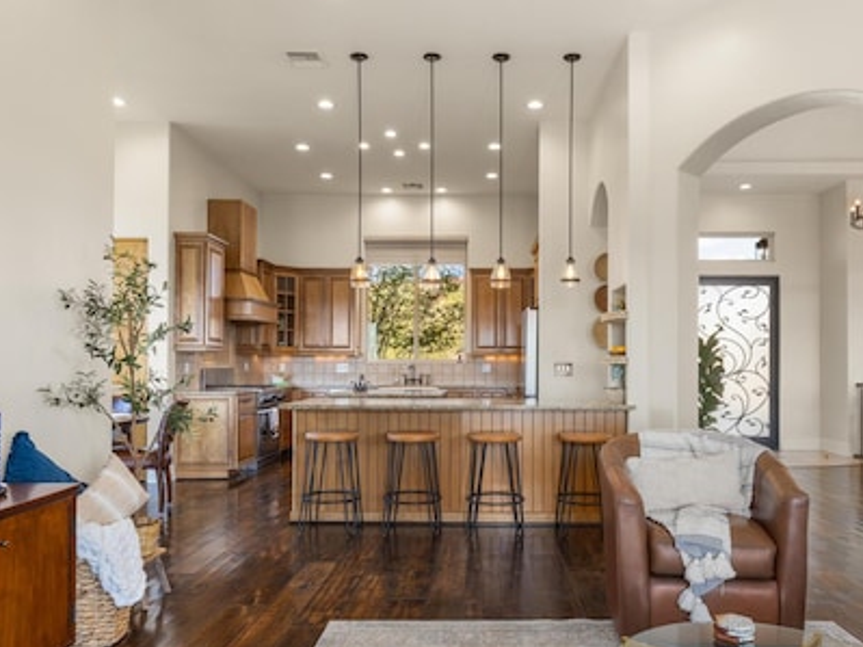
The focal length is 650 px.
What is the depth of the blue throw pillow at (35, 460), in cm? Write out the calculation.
Edge pixels: (4, 479), (77, 479)
Real size ~ 33.1 cm
Size in the image = 77 - 4 = 73 px
Distance from the camera = focal length * real size / size in the image = 650 * 33.1 / 73 = 294.7 cm
